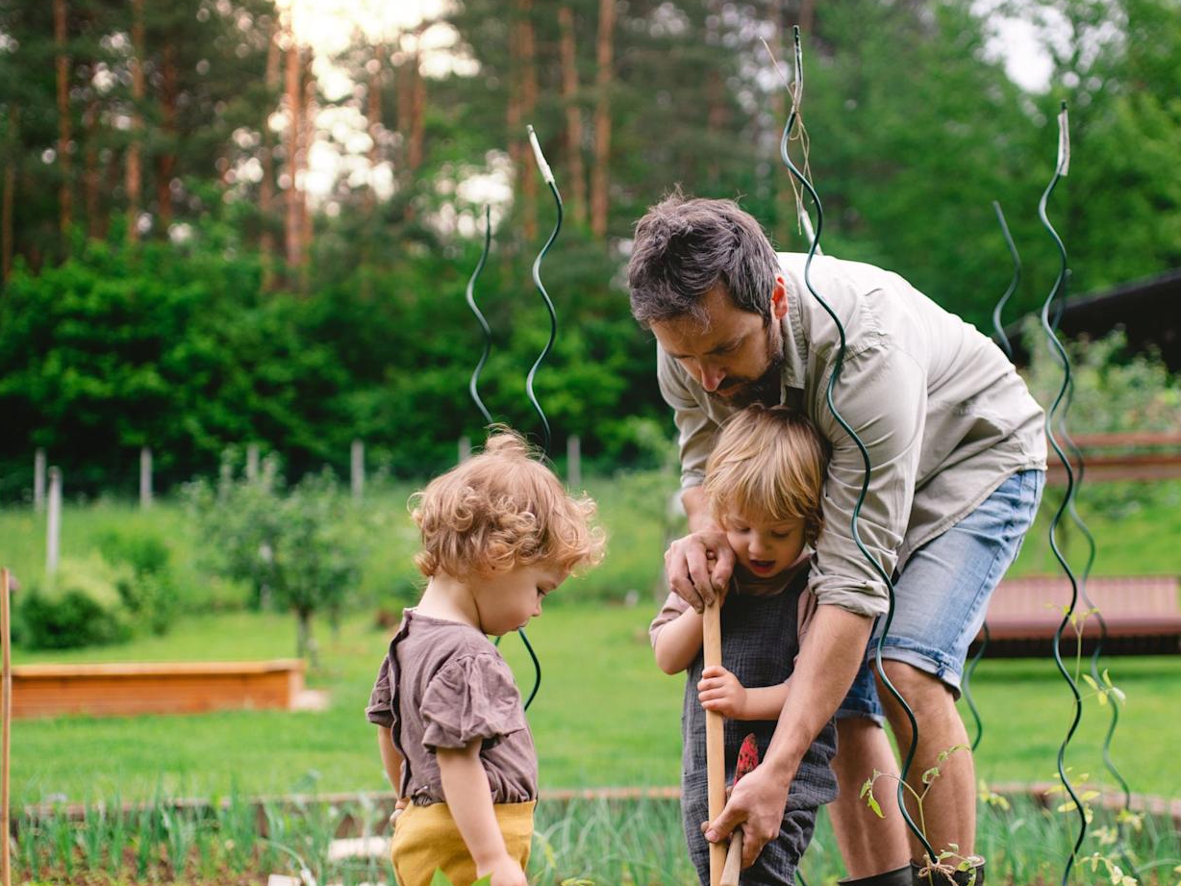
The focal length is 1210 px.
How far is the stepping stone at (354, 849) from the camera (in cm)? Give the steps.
Opposite edges: (326, 851), (389, 846)
Actual span ~ 17.1 cm
Span in the image = sqrt((389 - 326)**2 + (851 - 846)**2) = 63 px
Distance from the camera = focal length * actual span / span in the image = 1210 * 17.1 / 63 = 328.4 cm
